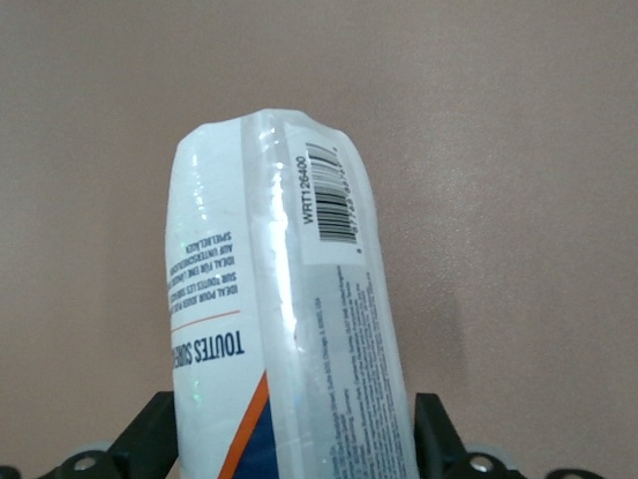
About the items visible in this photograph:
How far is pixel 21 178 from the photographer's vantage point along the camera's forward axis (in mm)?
226

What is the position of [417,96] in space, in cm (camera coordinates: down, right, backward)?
(-6.5, 4.4, -20.3)

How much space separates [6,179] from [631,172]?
28.9 cm

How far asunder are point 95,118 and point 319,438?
201 mm

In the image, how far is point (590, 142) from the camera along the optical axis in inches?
7.29

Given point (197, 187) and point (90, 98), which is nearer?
point (197, 187)

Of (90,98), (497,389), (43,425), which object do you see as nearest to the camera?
(497,389)

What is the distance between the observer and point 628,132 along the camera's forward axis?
184mm

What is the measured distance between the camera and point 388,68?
0.21 metres

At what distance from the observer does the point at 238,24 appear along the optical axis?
0.23m

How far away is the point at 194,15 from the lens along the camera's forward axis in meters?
0.24

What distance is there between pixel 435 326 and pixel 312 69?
131mm

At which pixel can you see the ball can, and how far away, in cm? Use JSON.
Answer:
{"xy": [282, 342], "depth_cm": 10.7}

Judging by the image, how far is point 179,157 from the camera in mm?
136

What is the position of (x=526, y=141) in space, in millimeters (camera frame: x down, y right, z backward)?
(-42, 89, -190)

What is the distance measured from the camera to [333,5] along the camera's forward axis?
223mm

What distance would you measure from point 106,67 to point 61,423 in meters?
0.17

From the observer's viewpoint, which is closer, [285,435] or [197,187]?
[285,435]
